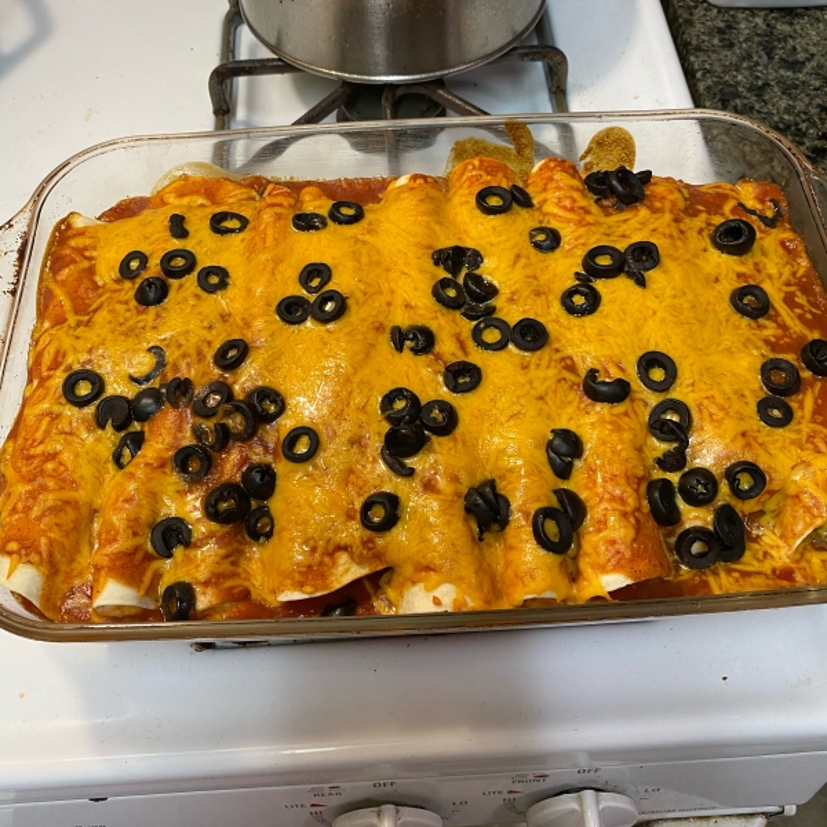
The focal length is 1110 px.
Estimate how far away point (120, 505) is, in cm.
34.4
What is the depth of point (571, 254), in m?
0.383
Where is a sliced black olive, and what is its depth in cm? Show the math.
Position in the image: (729, 534)
Opposite edges: (725, 503), (733, 561)
Size in the image = √((733 − 725)² + (561 − 503)²) = 59 px
Physical size ≈ 1.8 cm
Distance from the camera = focal length × physical size / size in the image = 1110 × 1.8 / 59 = 33.9 cm
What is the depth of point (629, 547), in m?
0.336
